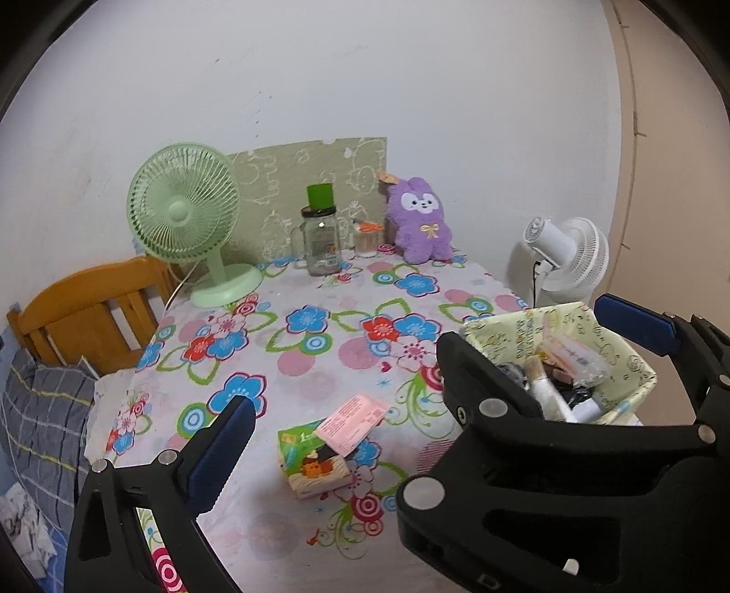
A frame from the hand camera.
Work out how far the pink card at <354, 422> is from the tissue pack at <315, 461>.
About 5.6 cm.
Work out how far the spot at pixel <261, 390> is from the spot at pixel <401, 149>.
About 60.9 cm.
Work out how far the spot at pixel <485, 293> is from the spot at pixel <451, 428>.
About 30.7 cm.
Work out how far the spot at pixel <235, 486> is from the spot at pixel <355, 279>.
About 43.3 cm.
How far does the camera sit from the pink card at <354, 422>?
About 26.4 cm.
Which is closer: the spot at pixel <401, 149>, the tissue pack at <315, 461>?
The tissue pack at <315, 461>.
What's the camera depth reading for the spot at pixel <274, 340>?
About 41.0 cm.
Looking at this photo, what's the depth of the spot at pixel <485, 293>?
About 49.7 cm.
